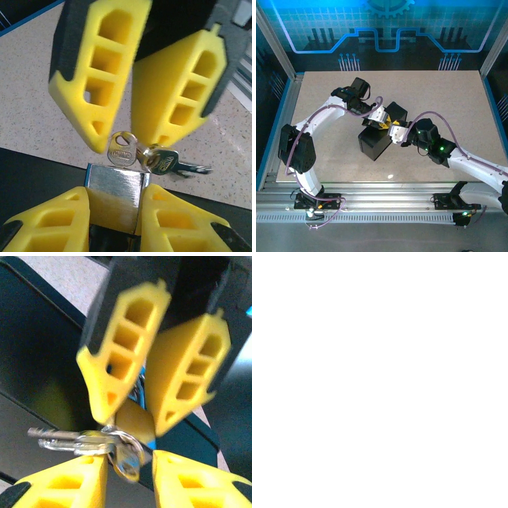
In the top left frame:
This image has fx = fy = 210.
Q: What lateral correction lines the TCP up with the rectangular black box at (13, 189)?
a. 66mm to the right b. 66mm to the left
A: b
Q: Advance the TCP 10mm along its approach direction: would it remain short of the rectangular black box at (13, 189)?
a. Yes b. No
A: a
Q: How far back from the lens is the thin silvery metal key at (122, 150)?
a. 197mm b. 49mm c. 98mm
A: c
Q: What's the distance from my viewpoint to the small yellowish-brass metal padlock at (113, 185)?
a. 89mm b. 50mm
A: a
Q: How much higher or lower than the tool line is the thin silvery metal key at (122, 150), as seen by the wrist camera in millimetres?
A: 18mm up
